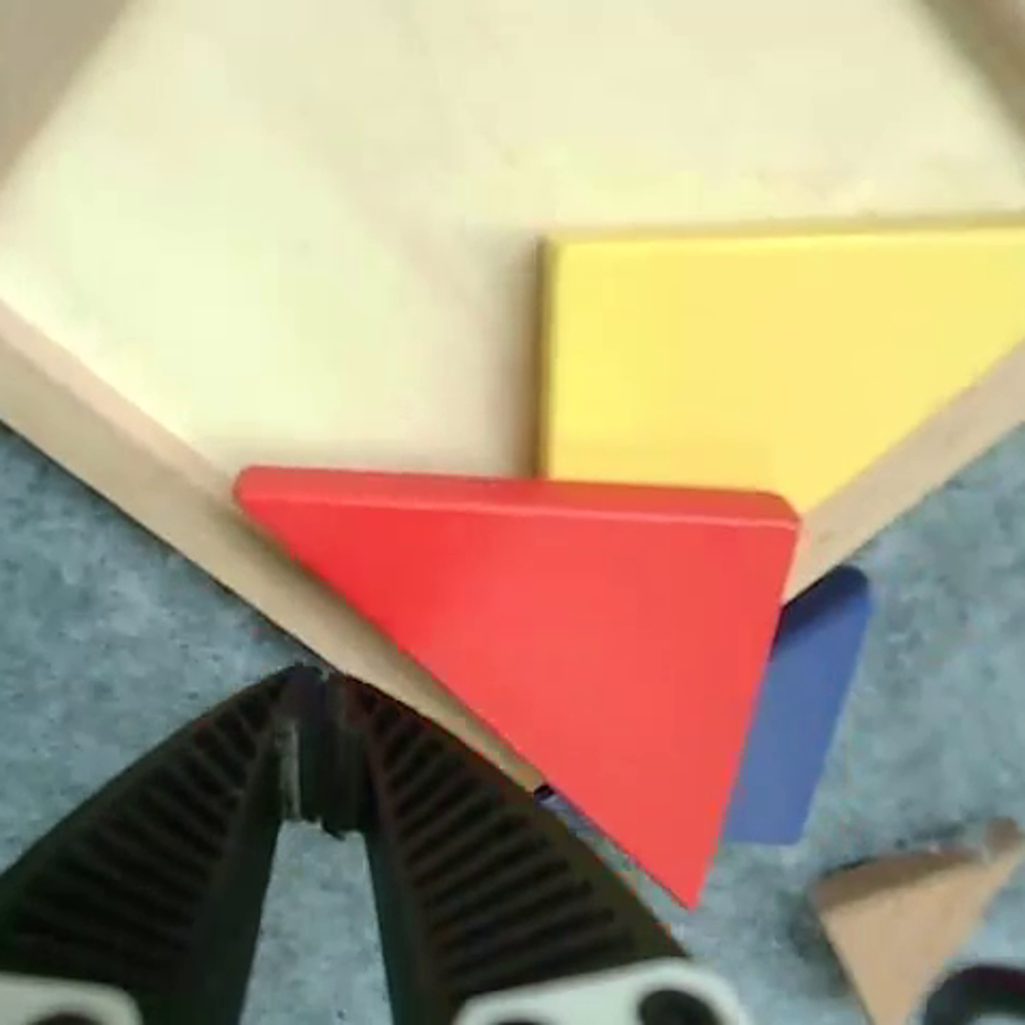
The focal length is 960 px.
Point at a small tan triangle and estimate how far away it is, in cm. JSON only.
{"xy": [897, 917], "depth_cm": 15.6}
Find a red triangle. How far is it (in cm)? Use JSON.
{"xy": [598, 618], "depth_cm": 12.2}
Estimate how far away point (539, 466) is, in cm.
12.4
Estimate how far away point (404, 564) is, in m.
0.12
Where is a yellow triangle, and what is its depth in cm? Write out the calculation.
Position in the image: (769, 361)
Opposite edges: (544, 379), (993, 365)
Size in the image = √((993 - 544)² + (379 - 365)²) = 449 px
Actual size ≈ 5.2 cm
Distance from the camera = focal length × actual size / size in the image = 960 × 5.2 / 449 = 11.1 cm
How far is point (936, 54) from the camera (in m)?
0.11
